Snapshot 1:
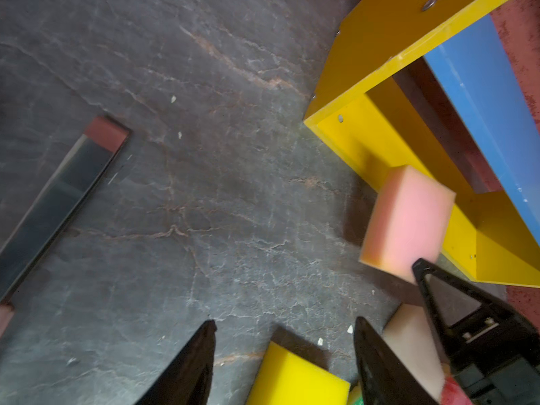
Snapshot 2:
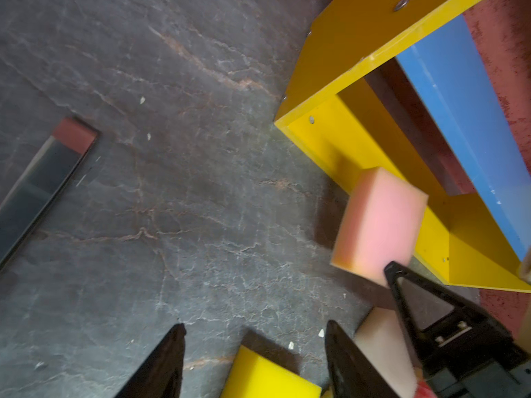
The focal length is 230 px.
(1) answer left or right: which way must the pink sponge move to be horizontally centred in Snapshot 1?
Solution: left
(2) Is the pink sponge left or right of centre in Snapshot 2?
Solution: right
